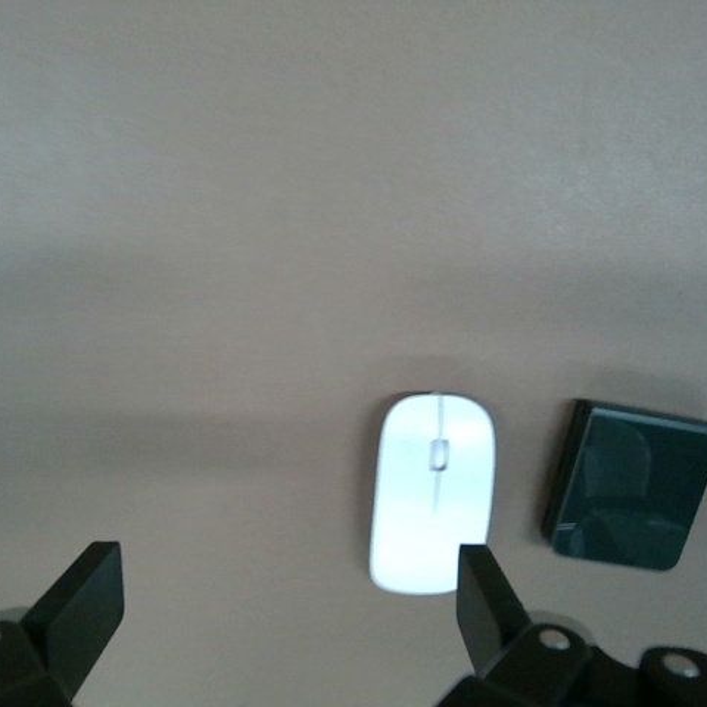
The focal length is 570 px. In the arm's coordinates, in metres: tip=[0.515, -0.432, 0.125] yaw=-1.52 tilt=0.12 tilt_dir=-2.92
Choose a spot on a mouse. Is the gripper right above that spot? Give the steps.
Mouse: pixel (435, 491)
Going straight down, the gripper lands at: (300, 428)
Error right in the picture ≈ 0.066 m
Error up in the picture ≈ -0.025 m
Picture right, in the arm's axes = (cos(yaw), sin(yaw)) = (cos(-1.52), sin(-1.52)) = (0.051, -0.999)
Picture up, in the arm's axes = (-sin(yaw), cos(yaw)) = (0.999, 0.051)
Move = error right × picture right + error up × picture up = 0.066 × (0.051, -0.999) + (-0.025) × (0.999, 0.051) = (-0.022, -0.067) m
Target = tip + move = (0.515, -0.432) + (-0.022, -0.067) = (0.493, -0.499) m
Distance to move = √((-0.022)² + (-0.067)²) = 0.071 m
Lined up (within 0.02 m)? 0.071 ≥ 0.02, so no
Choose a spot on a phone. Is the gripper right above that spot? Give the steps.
Phone: pixel (632, 485)
Going straight down, the gripper lands at: (300, 428)
Error right in the picture ≈ 0.172 m
Error up in the picture ≈ -0.032 m
Picture right, in the arm's axes = (cos(yaw), sin(yaw)) = (cos(-1.52), sin(-1.52)) = (0.051, -0.999)
Picture up, in the arm's axes = (-sin(yaw), cos(yaw)) = (0.999, 0.051)
Move = error right × picture right + error up × picture up = 0.172 × (0.051, -0.999) + (-0.032) × (0.999, 0.051) = (-0.023, -0.173) m
Target = tip + move = (0.515, -0.432) + (-0.023, -0.173) = (0.492, -0.605) m
Distance to move = √((-0.023)² + (-0.173)²) = 0.175 m
Lined up (within 0.02 m)? 0.175 ≥ 0.02, so no
